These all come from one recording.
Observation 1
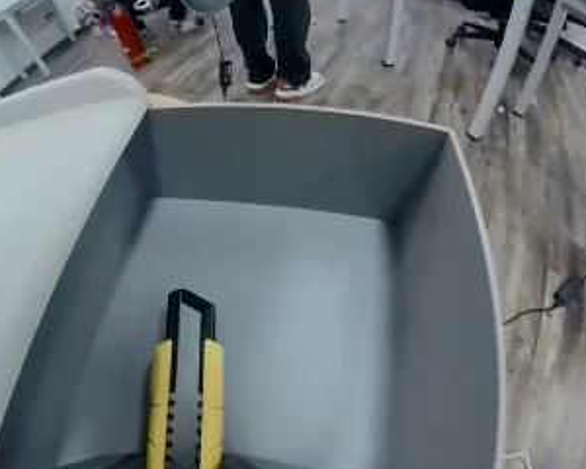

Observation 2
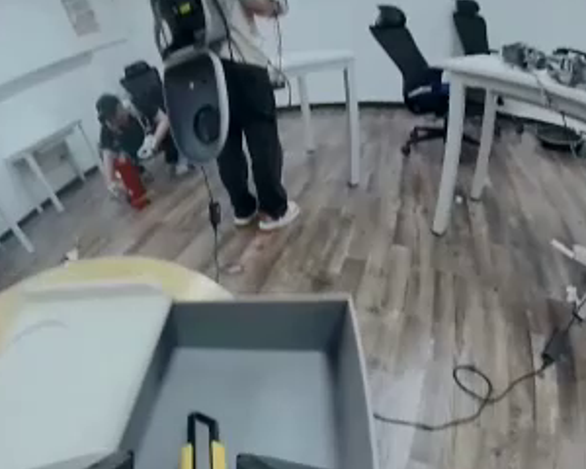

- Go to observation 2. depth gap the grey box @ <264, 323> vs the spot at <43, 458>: 11 centimeters
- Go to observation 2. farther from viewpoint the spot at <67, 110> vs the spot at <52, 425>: the spot at <67, 110>
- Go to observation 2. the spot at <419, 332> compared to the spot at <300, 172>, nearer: the spot at <419, 332>
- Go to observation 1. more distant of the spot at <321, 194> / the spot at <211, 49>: the spot at <211, 49>
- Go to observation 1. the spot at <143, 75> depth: 166 centimeters
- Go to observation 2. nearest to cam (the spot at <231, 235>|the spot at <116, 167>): the spot at <231, 235>
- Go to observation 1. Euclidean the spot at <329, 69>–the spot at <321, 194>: 166 centimeters
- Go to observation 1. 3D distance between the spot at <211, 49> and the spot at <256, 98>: 71 centimeters
